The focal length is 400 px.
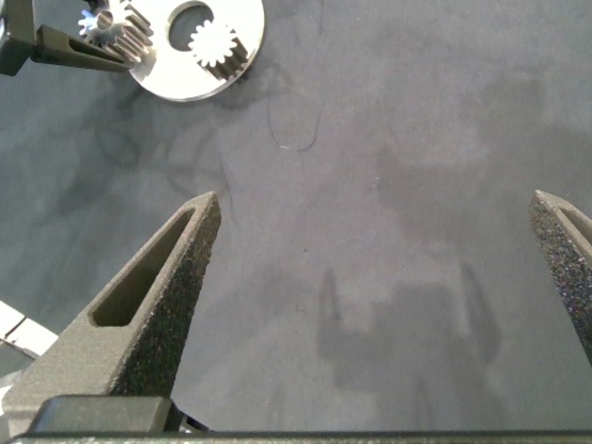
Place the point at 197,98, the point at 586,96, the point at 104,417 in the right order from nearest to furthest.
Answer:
1. the point at 104,417
2. the point at 586,96
3. the point at 197,98

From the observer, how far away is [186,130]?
360mm

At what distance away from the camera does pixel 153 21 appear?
366 mm

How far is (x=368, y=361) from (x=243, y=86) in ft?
0.814

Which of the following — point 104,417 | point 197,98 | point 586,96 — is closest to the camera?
point 104,417

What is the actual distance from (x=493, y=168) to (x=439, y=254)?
0.076 m

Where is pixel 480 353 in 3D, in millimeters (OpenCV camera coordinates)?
(131, 94, 271)

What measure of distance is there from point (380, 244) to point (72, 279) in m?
0.271

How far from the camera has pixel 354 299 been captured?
0.301 metres

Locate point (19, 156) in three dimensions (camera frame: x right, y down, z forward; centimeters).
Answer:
(-26.1, -6.3, 40.7)

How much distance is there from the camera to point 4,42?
279 millimetres

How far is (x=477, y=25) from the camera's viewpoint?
0.302 m

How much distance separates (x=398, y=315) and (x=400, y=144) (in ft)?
0.428

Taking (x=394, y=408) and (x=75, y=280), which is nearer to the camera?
(x=394, y=408)

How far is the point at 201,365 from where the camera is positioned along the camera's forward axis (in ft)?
1.073

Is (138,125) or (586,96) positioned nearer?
(586,96)

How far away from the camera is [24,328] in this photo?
1.410ft

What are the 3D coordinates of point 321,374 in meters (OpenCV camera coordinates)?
(0.020, 0.115, 0.300)

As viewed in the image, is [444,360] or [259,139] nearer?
[444,360]

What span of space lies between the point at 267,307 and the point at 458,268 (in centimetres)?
14.9

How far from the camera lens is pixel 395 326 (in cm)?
29.0

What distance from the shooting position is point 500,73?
0.293 metres

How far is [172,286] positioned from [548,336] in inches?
10.68
